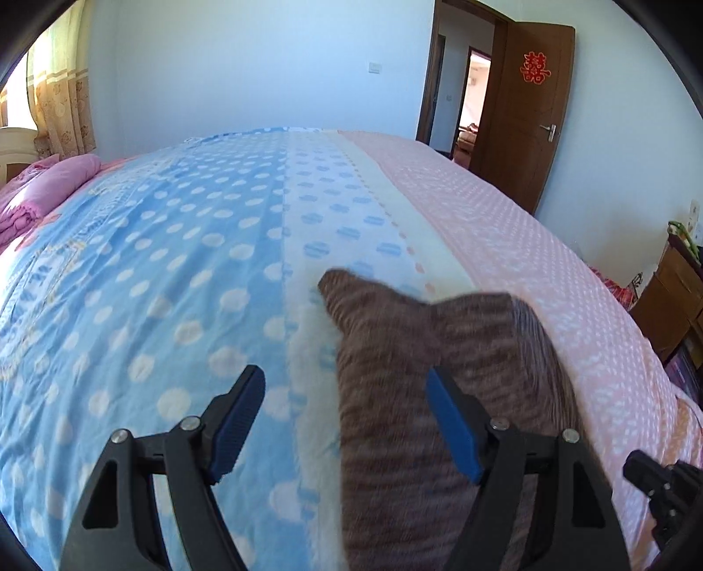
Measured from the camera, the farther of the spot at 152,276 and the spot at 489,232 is the spot at 489,232.
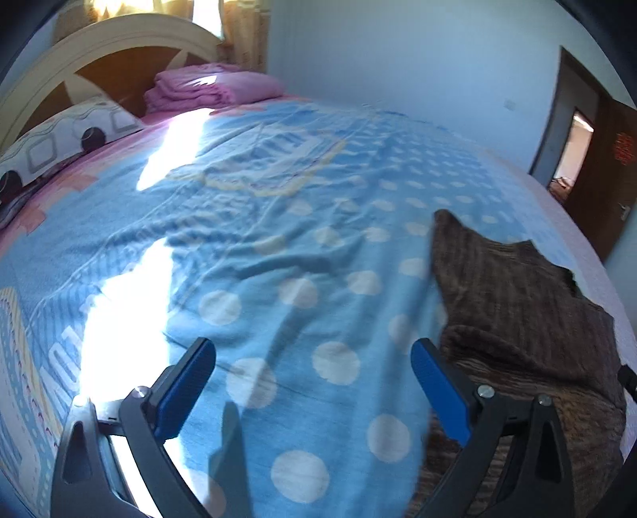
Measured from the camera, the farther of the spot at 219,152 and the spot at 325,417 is the spot at 219,152.
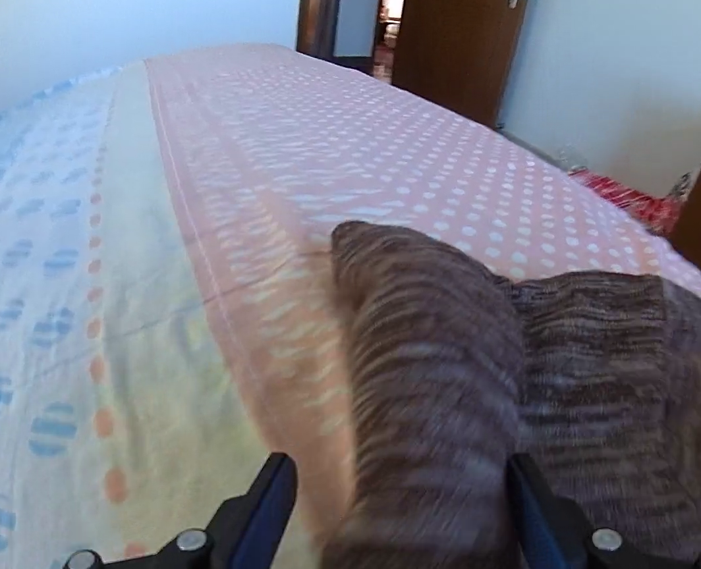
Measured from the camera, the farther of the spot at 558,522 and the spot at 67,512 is the spot at 67,512.
